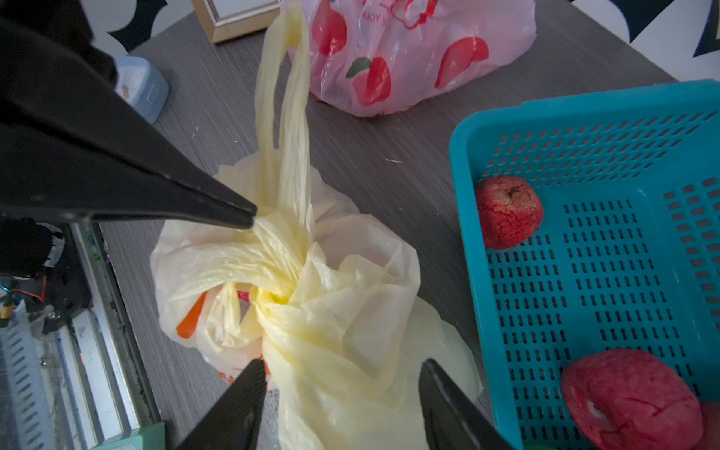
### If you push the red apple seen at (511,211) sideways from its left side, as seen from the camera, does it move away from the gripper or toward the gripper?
away from the gripper

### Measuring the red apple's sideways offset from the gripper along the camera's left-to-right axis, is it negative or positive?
positive

